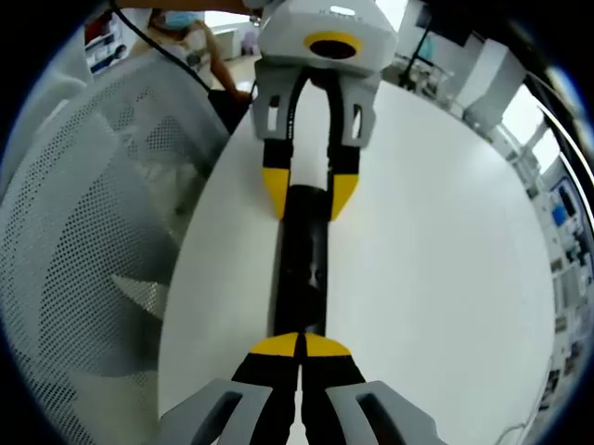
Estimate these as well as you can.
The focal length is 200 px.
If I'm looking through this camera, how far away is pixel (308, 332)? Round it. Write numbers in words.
five inches
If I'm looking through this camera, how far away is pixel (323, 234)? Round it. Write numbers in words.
six inches
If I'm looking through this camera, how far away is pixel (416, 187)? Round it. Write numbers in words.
nine inches
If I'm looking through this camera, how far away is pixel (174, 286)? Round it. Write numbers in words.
five inches
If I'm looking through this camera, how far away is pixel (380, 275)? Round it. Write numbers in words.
six inches
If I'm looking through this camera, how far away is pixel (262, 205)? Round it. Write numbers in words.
seven inches
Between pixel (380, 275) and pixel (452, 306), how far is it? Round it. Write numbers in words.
four inches
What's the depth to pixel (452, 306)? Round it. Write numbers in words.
six inches
